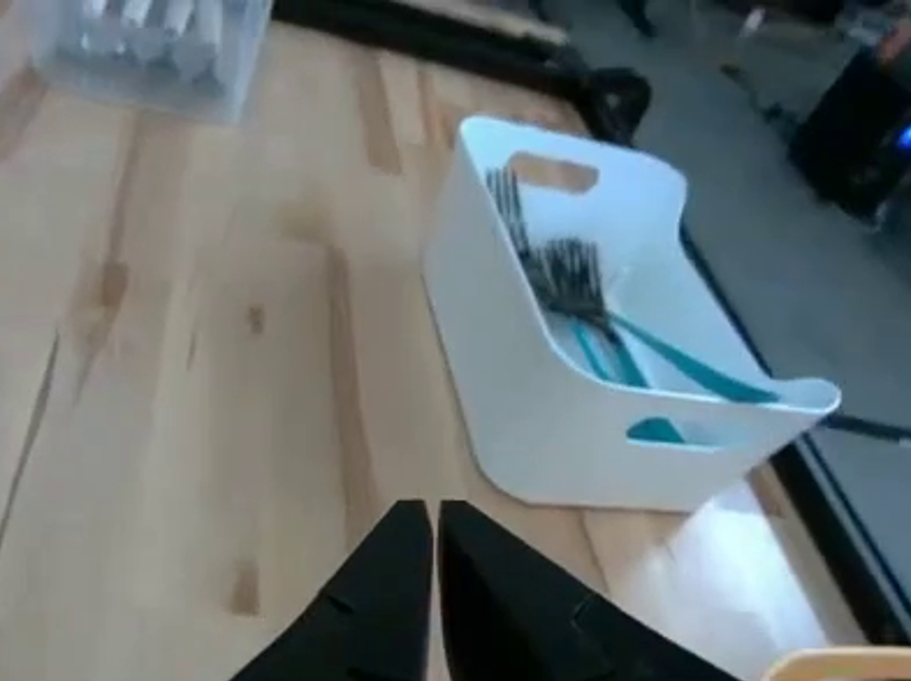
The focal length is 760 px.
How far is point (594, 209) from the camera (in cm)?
43.5
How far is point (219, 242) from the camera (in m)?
0.389
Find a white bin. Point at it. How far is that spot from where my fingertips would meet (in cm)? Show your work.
Where the fingertips would meet: at (447, 539), depth: about 10.9 cm
White bin: at (548, 418), depth: about 28.7 cm
Ahead = object depth - fingertip depth = 28.7 - 10.9 = 17.8 cm
Right of the fingertips: about 5.5 cm
Down from the fingertips: about -1.6 cm
Straight-line distance = sqrt(ahead^2 + right^2 + down^2) = sqrt(17.8^2 + 5.5^2 + (-1.6)^2) = 18.7 cm
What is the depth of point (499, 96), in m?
0.638
